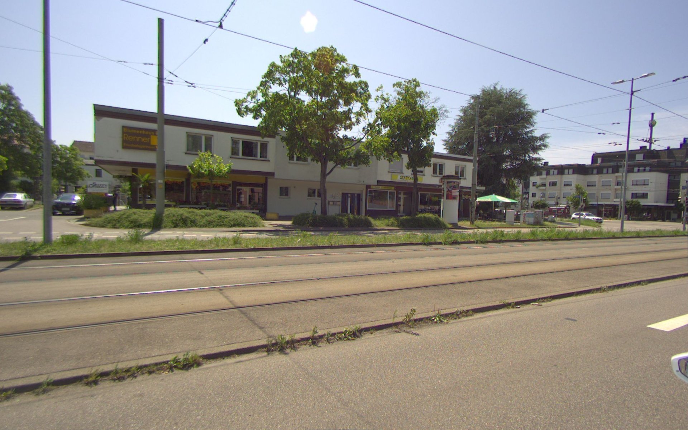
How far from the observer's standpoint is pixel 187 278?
676 centimetres

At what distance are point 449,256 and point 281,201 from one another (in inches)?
887

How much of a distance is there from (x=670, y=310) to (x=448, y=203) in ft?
78.7

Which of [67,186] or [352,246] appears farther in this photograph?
[67,186]

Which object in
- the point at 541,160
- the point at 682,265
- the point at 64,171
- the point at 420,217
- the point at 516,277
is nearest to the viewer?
the point at 516,277

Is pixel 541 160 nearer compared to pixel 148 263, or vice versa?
pixel 148 263

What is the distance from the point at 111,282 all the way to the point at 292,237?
6.41 m

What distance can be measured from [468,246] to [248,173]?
2003 centimetres

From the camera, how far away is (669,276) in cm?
901

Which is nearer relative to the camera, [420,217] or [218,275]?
[218,275]

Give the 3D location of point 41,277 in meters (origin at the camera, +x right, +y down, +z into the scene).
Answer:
(-5.62, 1.06, 6.51)

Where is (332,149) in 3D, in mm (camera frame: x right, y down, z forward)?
(-908, -4172, 22548)

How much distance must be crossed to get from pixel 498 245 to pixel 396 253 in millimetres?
5570

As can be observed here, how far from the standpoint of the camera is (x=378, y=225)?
2364 centimetres

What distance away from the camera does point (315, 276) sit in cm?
755

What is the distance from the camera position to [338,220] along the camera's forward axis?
23.3m

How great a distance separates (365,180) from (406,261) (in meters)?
24.1

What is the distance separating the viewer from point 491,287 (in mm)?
6836

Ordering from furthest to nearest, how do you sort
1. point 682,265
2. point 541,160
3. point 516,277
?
point 541,160 → point 682,265 → point 516,277

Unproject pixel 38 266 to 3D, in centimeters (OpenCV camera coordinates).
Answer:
(-655, 99, 750)

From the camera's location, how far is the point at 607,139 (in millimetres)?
21333

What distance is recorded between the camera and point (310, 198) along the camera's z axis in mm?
32554

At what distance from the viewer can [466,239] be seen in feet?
50.1
